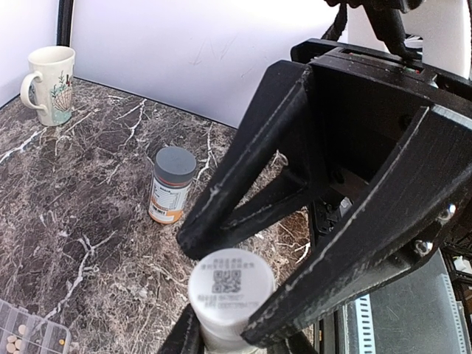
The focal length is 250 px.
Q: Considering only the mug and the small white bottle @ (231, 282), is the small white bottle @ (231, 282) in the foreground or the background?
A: the foreground
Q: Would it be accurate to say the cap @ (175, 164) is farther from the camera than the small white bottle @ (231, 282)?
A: yes
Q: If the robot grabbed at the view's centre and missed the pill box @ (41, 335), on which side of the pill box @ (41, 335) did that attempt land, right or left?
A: right
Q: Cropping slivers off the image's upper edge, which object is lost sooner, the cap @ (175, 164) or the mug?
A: the mug
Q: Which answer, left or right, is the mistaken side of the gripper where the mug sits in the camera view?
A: right
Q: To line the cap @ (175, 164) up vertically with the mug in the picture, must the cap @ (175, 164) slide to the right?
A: no
